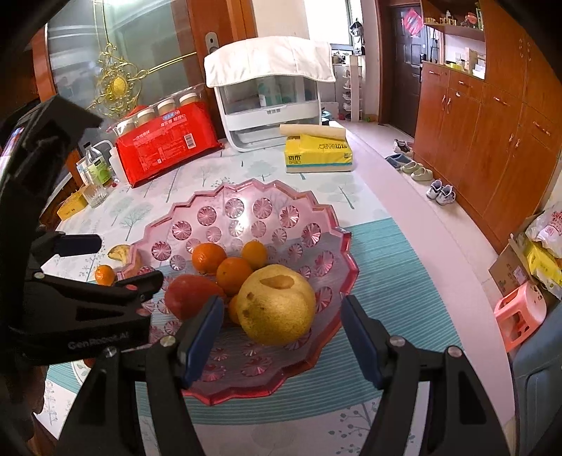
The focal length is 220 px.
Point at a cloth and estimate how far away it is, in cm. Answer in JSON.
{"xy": [242, 60], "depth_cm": 34.2}
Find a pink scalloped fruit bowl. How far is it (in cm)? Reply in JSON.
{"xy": [301, 235], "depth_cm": 26.1}
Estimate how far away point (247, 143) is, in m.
0.522
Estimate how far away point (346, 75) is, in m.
2.261
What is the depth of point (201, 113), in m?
0.493
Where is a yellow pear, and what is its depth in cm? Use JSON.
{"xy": [276, 306], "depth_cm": 14.9}
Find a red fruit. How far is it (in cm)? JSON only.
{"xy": [188, 293], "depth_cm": 19.4}
